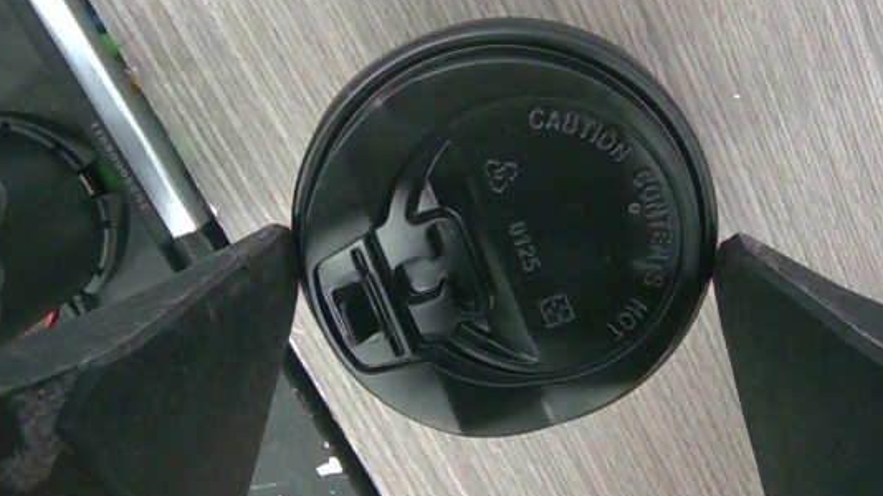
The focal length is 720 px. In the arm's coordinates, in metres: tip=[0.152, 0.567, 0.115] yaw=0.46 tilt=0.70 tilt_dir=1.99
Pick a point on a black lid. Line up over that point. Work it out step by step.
Black lid: at (505, 212)
Where the gripper would land: (504, 245)
Error right in the picture ≈ 0.000 m
Error up in the picture ≈ 0.009 m
Picture right, in the arm's axes = (cos(yaw), sin(yaw)) = (cos(0.46), sin(0.46)) = (0.896, 0.444)
Picture up, in the arm's axes = (-sin(yaw), cos(yaw)) = (-0.444, 0.896)
Move = error right · picture right + error up · picture up = 0.000 · (0.896, 0.444) + 0.009 · (-0.444, 0.896) = (-0.004, 0.008) m
Goal = tip + move = (0.152, 0.567) + (-0.004, 0.008) = (0.148, 0.575) m
Distance to move = √((-0.004)² + 0.008²) = 0.009 m
Already lined up (within 0.02 m)? 0.009 < 0.02, so yes
